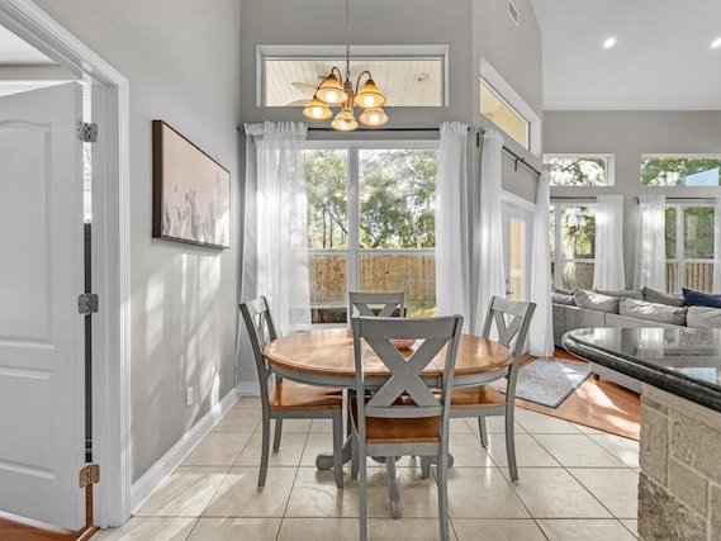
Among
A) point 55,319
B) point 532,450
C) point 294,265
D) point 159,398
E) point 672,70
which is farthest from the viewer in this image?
point 672,70

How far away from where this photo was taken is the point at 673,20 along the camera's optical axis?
17.0 feet

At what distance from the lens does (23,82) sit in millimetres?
2544

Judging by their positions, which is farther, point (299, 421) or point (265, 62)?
point (265, 62)

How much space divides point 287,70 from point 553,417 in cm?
381

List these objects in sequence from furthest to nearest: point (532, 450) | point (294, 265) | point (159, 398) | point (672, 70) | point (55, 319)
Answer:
point (672, 70) > point (294, 265) > point (532, 450) > point (159, 398) > point (55, 319)

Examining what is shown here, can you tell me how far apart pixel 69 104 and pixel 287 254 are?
2.06 meters

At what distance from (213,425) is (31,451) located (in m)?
1.29

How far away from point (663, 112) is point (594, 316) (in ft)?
14.3

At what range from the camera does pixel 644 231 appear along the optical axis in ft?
22.2

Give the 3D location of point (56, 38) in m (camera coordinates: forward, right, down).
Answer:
(1.47, -1.11, -0.84)

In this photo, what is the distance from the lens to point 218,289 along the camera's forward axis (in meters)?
3.22

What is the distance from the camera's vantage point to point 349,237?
3.85m

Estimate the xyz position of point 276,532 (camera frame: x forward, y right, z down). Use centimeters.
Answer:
(184, -38, 119)

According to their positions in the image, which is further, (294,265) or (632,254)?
(632,254)

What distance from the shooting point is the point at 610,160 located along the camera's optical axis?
6.94 metres

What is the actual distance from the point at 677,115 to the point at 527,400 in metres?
6.30

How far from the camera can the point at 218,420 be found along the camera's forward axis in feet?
10.1

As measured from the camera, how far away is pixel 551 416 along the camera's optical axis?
3230mm

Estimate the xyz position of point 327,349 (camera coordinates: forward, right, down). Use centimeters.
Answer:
(218, -18, 42)

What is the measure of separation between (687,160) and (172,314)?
27.5 ft

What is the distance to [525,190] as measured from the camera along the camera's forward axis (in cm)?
492
